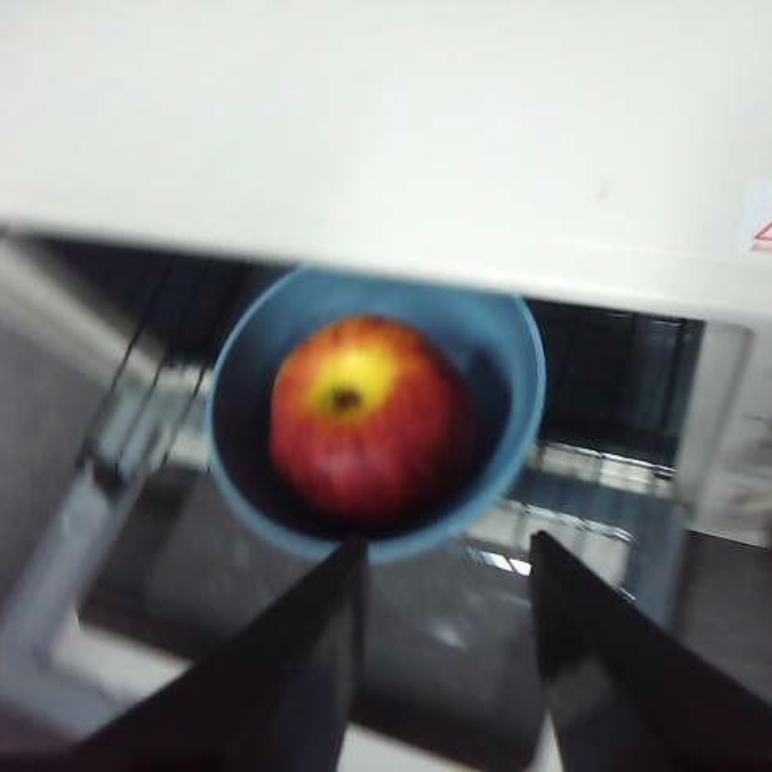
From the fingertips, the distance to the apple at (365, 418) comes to 11.0 centimetres.
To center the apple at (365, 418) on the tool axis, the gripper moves 2.6 centimetres left and 2.1 centimetres down.
